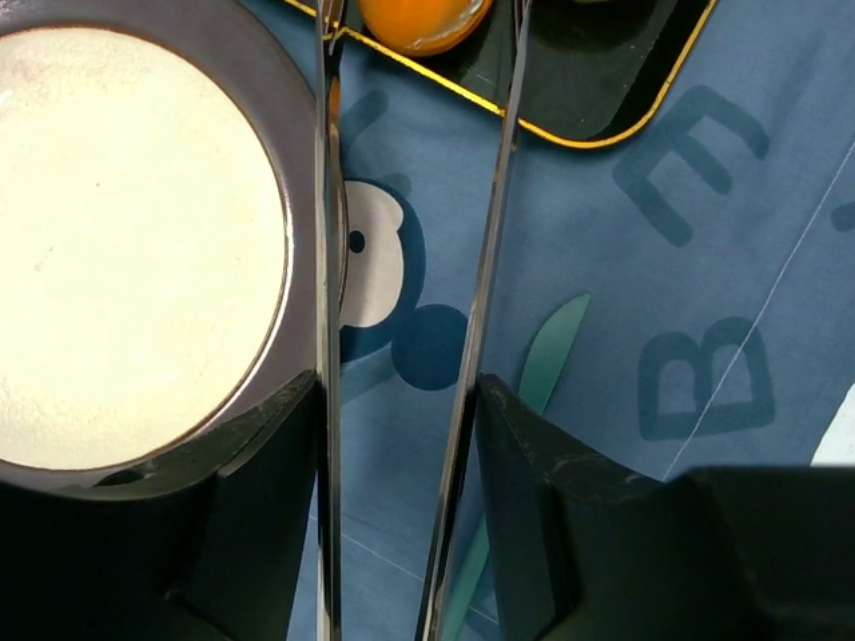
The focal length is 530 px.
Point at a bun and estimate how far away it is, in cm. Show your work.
Pixel: (421, 20)
Endpoints: (368, 28), (474, 28)
Size in pixels = 474 - 368 = 106 px
Real size ≈ 4.0 cm
Distance from the camera = focal length · real size / size in pixels = 530 · 4.0 / 106 = 20.0 cm
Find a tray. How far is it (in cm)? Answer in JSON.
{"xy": [588, 80], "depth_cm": 20.4}
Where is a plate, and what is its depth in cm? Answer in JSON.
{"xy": [135, 241], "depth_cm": 20.7}
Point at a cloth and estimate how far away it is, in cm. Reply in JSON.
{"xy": [641, 267], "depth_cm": 20.8}
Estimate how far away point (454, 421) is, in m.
0.203
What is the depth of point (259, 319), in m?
0.203
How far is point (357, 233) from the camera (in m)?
0.209
